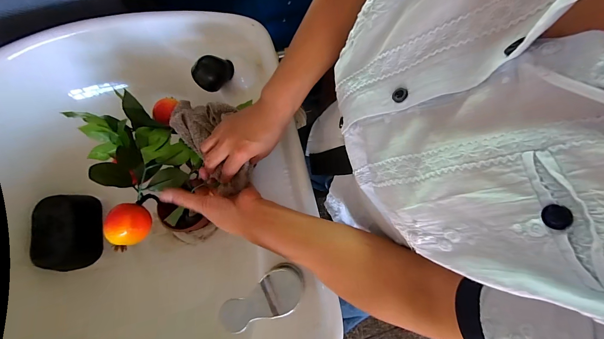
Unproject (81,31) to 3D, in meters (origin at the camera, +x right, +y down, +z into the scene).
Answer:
(-0.359, -0.225, 0.462)

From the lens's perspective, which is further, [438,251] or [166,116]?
[166,116]

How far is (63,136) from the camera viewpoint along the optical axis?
1.740 feet

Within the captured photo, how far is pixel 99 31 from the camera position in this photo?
0.469 m

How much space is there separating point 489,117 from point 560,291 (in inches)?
3.59

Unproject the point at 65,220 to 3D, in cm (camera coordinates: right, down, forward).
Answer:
(-40.4, 8.7, 48.4)

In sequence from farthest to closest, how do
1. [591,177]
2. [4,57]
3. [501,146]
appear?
[4,57]
[501,146]
[591,177]

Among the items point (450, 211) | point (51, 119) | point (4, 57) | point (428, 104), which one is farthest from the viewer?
point (51, 119)

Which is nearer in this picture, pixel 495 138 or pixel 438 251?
pixel 495 138

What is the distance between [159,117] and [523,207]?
49.0 cm

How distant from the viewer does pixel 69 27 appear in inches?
18.02

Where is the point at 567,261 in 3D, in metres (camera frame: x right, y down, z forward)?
(0.117, 0.040, 0.125)

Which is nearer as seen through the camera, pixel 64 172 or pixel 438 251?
pixel 438 251

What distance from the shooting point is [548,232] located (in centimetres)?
13.0

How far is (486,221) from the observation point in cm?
15.7

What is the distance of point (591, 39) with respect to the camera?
0.121 meters

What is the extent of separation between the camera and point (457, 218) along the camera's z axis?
17.1 centimetres

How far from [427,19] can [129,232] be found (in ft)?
1.481

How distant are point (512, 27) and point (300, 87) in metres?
0.231

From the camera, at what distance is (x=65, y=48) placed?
0.471 metres

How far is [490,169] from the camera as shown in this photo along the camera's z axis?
15.5cm

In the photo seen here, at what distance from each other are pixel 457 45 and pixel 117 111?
23.45 inches

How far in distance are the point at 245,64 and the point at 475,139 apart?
1.279 ft
